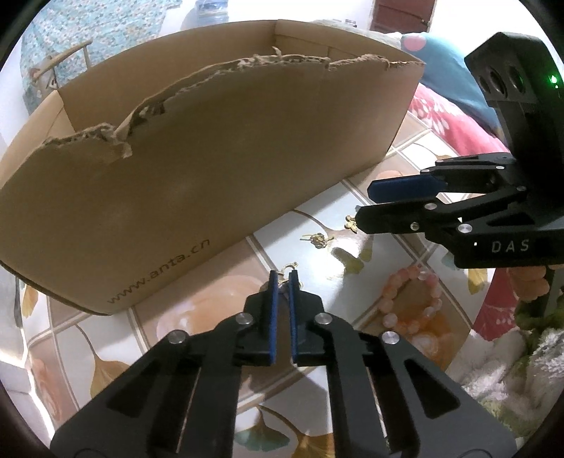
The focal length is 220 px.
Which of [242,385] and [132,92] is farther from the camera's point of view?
[132,92]

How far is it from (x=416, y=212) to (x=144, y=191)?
0.125 meters

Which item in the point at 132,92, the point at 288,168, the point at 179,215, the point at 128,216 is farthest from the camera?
the point at 132,92

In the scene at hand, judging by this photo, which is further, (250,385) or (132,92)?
(132,92)

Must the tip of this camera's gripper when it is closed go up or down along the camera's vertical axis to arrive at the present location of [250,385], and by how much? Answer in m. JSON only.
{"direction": "down", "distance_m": 0.054}

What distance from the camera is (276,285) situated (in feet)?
0.352

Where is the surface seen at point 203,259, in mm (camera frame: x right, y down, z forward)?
(-51, 22, 129)

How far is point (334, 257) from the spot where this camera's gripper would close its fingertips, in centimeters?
3.8

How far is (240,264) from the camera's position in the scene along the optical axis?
13.5 cm

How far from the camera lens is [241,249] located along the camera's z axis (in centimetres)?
14.0

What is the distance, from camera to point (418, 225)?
0.322 ft

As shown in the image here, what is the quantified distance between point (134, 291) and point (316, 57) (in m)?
0.149

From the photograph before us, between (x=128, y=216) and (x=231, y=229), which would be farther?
(x=231, y=229)

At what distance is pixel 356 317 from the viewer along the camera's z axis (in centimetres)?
12.0

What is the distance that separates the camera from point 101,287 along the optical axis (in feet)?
0.260

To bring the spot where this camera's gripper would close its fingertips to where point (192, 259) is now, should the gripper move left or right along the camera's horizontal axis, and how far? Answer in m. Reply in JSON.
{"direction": "left", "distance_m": 0.054}

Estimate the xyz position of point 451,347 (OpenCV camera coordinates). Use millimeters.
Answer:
(123, 90, 105)

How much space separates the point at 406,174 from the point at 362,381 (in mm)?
207

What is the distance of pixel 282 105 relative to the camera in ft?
0.249

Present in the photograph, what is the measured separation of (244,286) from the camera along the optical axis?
127 millimetres

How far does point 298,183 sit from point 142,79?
0.224 m

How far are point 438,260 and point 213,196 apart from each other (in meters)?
0.171

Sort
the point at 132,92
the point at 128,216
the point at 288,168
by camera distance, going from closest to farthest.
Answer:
the point at 128,216
the point at 288,168
the point at 132,92

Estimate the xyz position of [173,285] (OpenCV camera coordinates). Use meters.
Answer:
(-0.070, 0.038, 0.122)

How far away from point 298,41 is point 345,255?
261 mm

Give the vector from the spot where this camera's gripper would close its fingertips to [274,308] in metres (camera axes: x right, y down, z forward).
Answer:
(-0.004, 0.001, -0.041)

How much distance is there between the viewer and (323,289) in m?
0.129
